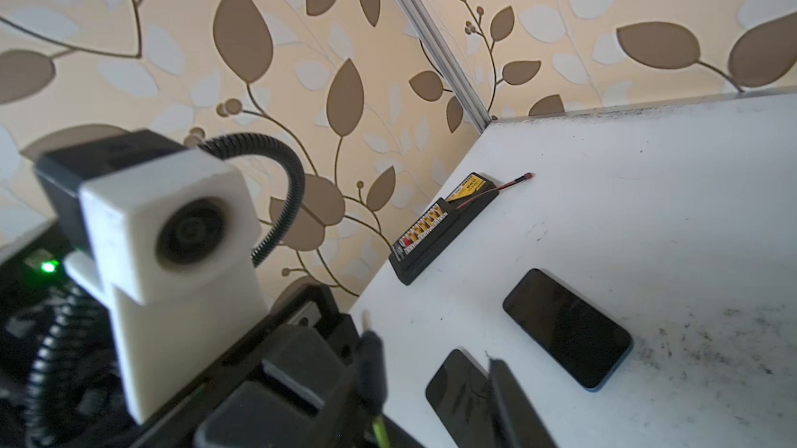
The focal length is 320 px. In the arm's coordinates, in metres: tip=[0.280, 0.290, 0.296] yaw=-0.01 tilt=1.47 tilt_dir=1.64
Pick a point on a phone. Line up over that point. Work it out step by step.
Phone: pixel (578, 335)
Going straight down, the gripper lands: below the image
Error right in the image ≈ 0.008 m
Error up in the image ≈ 0.172 m
Image right, in the arm's axes = (cos(yaw), sin(yaw)) = (cos(-0.01), sin(-0.01)) = (1.000, -0.010)
Image up, in the arm's axes = (-sin(yaw), cos(yaw)) = (0.010, 1.000)
Move = error right × image right + error up × image up = 0.008 × (1.000, -0.010) + 0.172 × (0.010, 1.000) = (0.010, 0.172) m
New position = tip + move = (0.280, 0.290) + (0.010, 0.172) = (0.290, 0.462) m
Distance to move = √(0.010² + 0.172²) = 0.172 m
Lined up before moving (within 0.02 m)? 0.172 ≥ 0.02, so no
